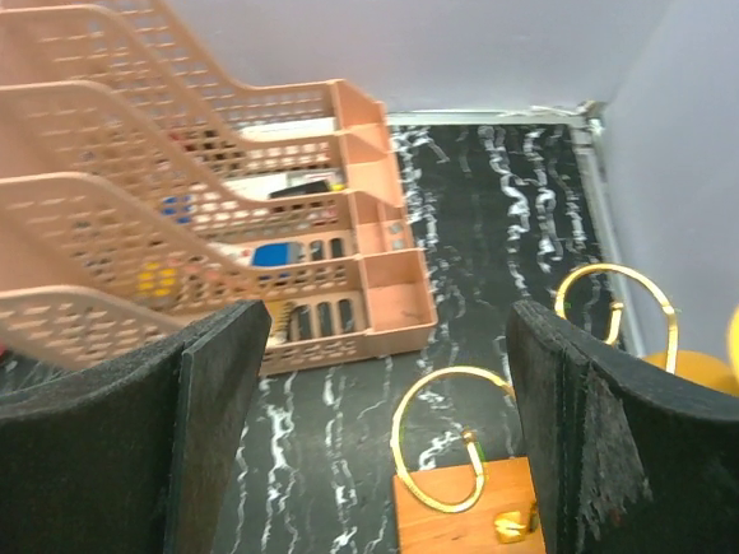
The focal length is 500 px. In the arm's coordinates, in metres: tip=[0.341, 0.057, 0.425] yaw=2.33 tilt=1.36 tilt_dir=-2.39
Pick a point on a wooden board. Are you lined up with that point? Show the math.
Wooden board: pixel (428, 531)
Where the gripper would land if lowered straight down: (382, 452)
Offset right in the image ≈ 0.043 m
Offset up in the image ≈ -0.071 m
Image right, in the arm's axes = (cos(yaw), sin(yaw)) = (cos(2.33), sin(2.33)) = (-0.688, 0.725)
Image up, in the arm's axes = (-sin(yaw), cos(yaw)) = (-0.725, -0.688)
Move = offset right × image right + offset up × image up = 0.043 × (-0.688, 0.725) + (-0.071) × (-0.725, -0.688) = (0.022, 0.080) m
Target = tip + move = (0.341, 0.057) + (0.022, 0.080) = (0.363, 0.137) m
Length of the move = √(0.022² + 0.080²) = 0.083 m
Lined up (within 0.02 m)? 0.083 ≥ 0.02, so no
